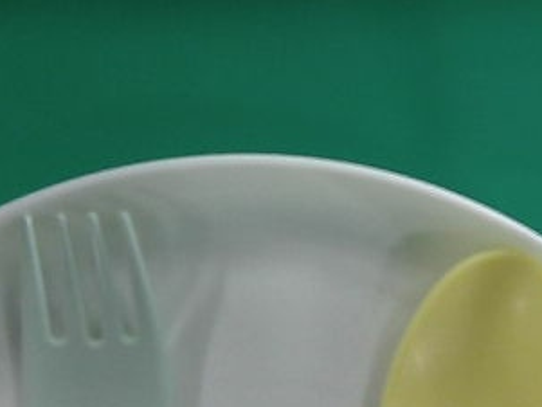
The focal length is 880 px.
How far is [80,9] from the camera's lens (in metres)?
0.167

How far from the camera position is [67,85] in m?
0.169

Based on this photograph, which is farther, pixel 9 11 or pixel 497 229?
pixel 9 11

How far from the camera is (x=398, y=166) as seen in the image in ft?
0.530

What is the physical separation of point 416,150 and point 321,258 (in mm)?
26

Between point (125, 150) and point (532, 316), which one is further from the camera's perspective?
point (125, 150)

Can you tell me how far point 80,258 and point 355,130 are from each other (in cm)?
5.2

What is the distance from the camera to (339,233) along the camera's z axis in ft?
0.511

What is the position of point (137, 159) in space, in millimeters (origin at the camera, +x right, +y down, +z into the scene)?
(-23, -8, 168)

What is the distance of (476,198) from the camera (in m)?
0.160

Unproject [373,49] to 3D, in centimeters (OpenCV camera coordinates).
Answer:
(1.8, -2.8, 16.1)

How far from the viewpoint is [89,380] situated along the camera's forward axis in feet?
0.537

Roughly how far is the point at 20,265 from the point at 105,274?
1.4 cm

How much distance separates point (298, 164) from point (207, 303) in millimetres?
32

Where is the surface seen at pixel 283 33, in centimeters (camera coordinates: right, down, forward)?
(0.2, -3.1, 16.3)

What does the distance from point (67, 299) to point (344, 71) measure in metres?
0.062

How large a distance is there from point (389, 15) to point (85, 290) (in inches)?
2.83

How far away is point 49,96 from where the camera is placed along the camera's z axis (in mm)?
170

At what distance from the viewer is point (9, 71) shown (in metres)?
0.170

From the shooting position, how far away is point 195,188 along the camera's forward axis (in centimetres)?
15.4
